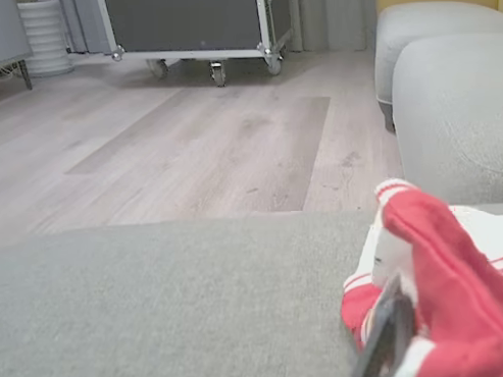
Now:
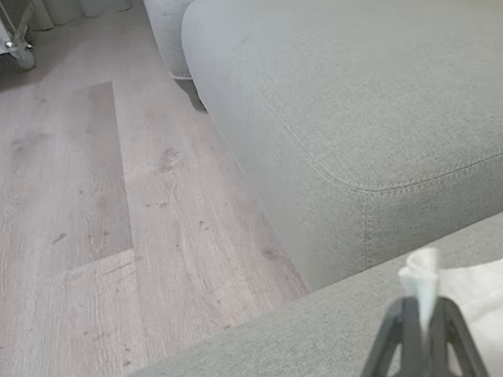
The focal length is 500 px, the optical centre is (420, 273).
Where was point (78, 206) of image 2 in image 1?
[273, 173]
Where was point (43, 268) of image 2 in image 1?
[233, 206]
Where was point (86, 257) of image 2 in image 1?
[265, 207]
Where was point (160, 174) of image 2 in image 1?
[341, 167]
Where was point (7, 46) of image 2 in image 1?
[265, 52]
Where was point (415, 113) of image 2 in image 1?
out of view
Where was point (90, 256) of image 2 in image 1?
[268, 207]
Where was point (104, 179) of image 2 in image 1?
[299, 160]
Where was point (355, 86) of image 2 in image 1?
out of view
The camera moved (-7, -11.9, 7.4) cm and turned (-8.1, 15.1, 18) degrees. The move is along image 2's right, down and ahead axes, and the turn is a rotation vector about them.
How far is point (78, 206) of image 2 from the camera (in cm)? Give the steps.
In image 1: (273, 173)
Lens distortion: too large to triangulate
Estimated depth ≈ 116.5 cm
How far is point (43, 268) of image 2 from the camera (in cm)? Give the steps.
In image 1: (233, 206)
Lens distortion: too large to triangulate
Estimated depth ≈ 99.0 cm
